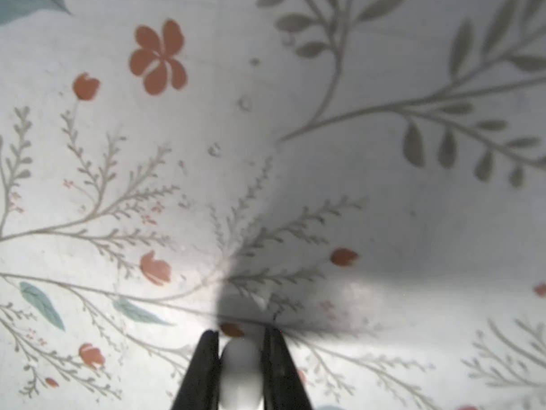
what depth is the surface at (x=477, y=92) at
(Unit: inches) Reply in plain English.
The range from the camera to the surface at (x=477, y=92) is 2.6 inches.
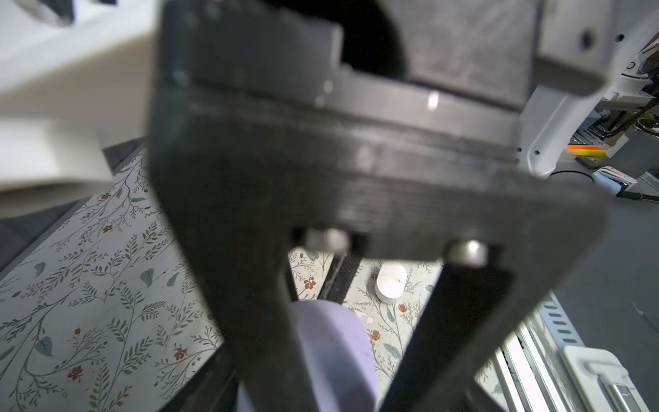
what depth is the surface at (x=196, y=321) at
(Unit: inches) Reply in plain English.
The range from the camera to the surface at (x=196, y=321) is 12.5 inches.
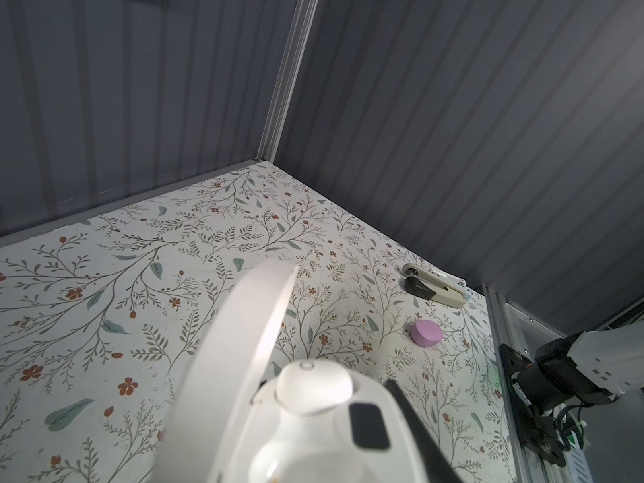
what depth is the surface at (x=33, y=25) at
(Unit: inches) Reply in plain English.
The range from the camera to the surface at (x=33, y=25) is 11.4 inches.
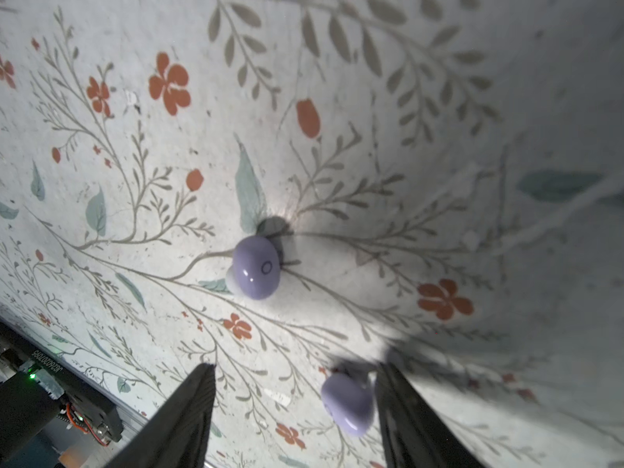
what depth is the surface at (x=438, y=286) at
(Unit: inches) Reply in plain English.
The range from the camera to the surface at (x=438, y=286) is 3.1 inches.
